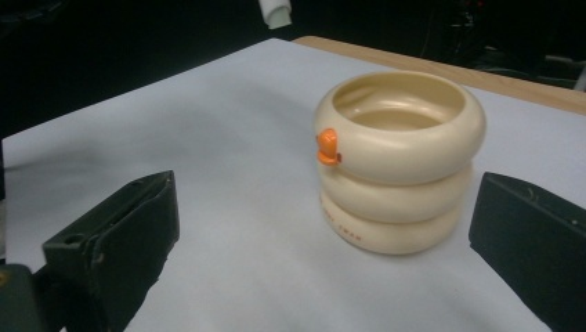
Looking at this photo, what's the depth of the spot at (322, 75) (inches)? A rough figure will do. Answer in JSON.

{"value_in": 18}

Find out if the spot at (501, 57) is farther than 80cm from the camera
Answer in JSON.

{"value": true}

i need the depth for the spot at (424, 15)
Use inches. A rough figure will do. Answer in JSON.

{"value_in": 54}

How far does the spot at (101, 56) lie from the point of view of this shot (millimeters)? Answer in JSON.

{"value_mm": 539}

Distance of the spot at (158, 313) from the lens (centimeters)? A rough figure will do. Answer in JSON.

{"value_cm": 20}

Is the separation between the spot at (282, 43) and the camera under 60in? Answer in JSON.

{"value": true}

